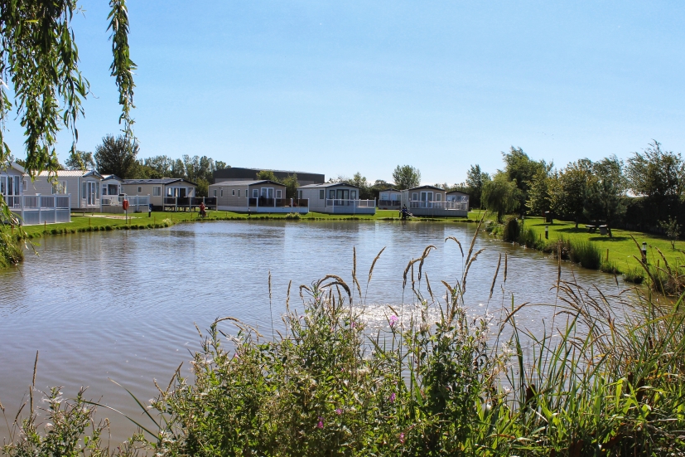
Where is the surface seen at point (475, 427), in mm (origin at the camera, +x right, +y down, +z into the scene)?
(586, 879, 2558)

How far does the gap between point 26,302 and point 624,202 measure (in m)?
27.4

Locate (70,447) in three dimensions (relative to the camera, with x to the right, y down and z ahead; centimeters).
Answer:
(-117, 94, 248)

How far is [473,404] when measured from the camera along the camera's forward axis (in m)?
2.47

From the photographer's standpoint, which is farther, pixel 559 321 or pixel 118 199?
pixel 118 199

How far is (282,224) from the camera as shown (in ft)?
130

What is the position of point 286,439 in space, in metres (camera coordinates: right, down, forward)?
(-0.23, 0.85, 2.32)

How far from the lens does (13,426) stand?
4.89 m

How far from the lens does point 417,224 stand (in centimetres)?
4453

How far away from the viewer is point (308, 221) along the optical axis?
1751 inches

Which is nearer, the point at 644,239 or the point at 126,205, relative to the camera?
the point at 644,239

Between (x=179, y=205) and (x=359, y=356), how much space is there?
167 ft

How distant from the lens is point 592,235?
26.6m

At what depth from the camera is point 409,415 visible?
2.74 meters

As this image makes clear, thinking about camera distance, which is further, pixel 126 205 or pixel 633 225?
pixel 126 205

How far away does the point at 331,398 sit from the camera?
2408 mm

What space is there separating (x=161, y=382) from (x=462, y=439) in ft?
16.1

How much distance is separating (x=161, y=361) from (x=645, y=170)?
1139 inches

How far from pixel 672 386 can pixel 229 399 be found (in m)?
2.19

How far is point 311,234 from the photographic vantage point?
30430 millimetres

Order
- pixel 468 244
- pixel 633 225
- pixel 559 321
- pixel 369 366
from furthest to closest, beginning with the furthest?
pixel 633 225 → pixel 468 244 → pixel 559 321 → pixel 369 366

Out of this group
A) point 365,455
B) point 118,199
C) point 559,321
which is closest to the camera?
point 365,455

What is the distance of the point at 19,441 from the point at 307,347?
133 cm
